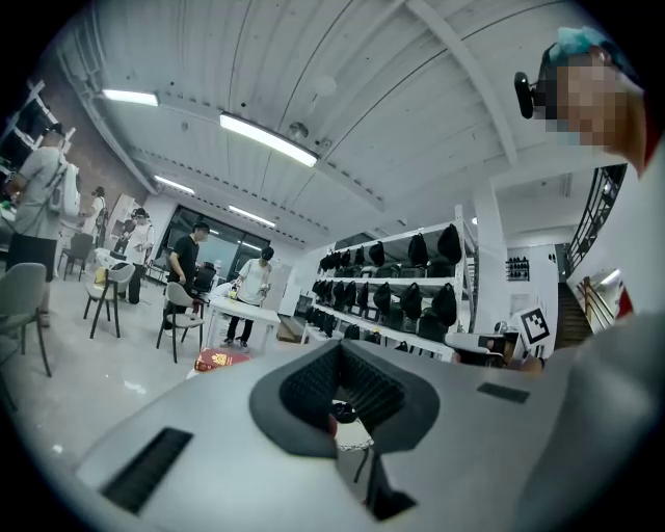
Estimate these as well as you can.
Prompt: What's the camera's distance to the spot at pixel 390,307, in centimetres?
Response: 134.7 cm.

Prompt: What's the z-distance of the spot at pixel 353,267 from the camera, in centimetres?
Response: 214.6 cm.

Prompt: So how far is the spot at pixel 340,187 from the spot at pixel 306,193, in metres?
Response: 0.949 m.

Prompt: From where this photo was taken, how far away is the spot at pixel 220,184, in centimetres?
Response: 286.1 cm.

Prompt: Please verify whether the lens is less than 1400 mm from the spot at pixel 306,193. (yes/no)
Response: No.

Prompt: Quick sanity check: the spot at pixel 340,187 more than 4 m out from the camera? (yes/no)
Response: No.

